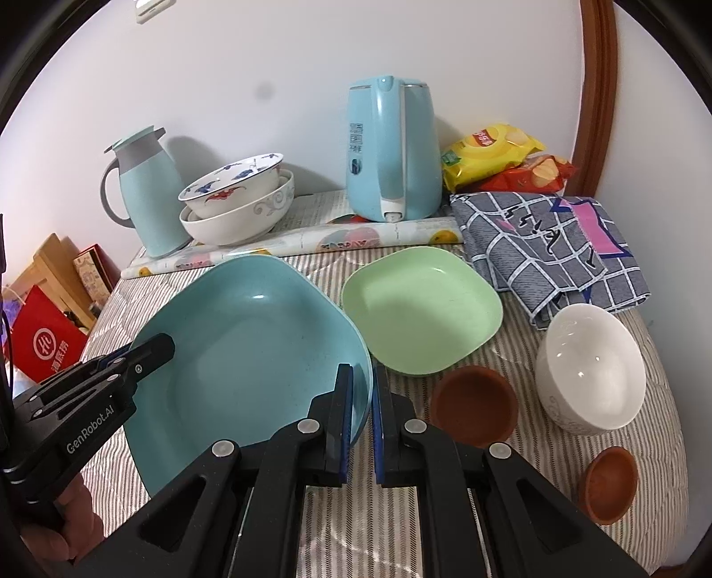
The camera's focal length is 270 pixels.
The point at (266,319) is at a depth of 15.7 cm.
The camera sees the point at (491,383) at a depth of 19.6 cm.
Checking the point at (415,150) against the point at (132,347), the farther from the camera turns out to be the point at (415,150).
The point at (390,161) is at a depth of 25.6 cm.
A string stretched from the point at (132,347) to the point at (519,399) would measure 30.5 cm.
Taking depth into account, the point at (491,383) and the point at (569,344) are 9.7 cm apart.
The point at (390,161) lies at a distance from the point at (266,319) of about 20.4 cm.
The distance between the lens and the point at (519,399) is 20.6 cm.
